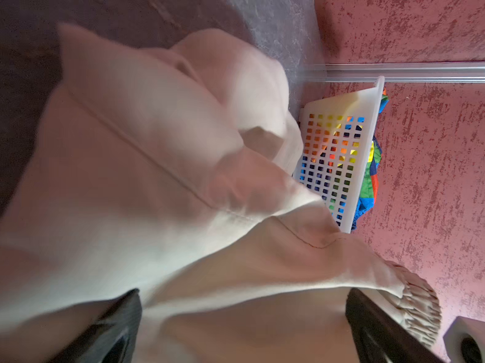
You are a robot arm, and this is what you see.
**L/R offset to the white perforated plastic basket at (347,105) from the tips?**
right by 146 mm

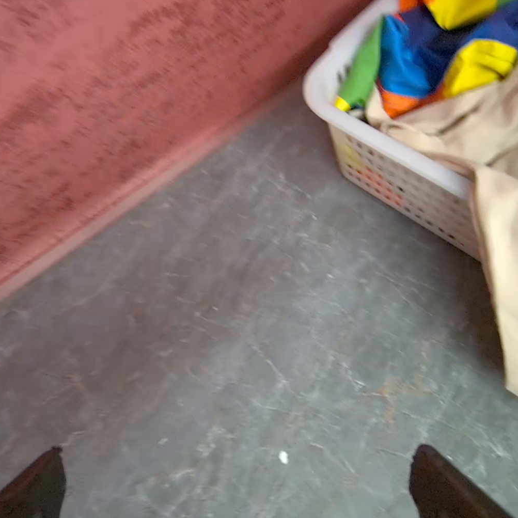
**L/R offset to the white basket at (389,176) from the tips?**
right by 130 mm

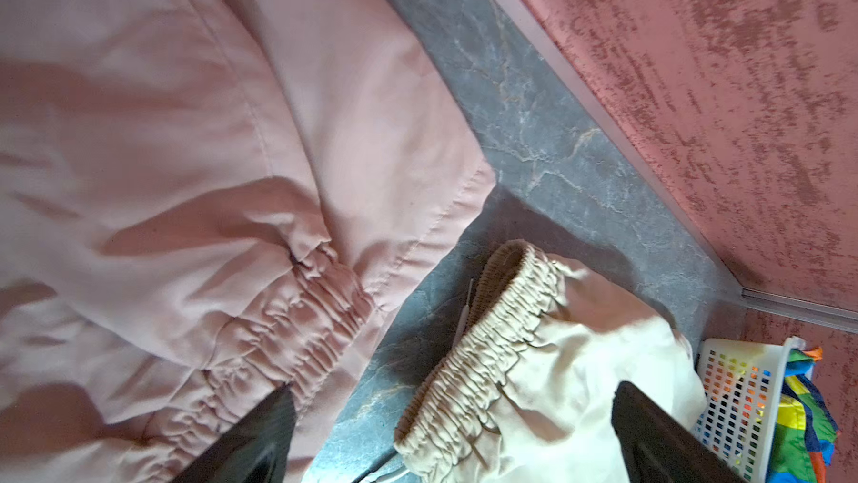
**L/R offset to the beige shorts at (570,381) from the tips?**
right by 86 mm

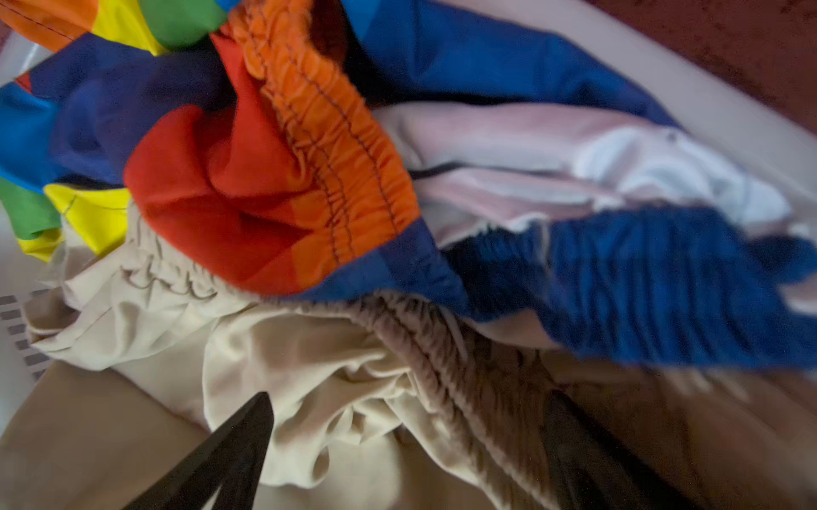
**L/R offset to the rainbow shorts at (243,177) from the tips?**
left by 44 mm

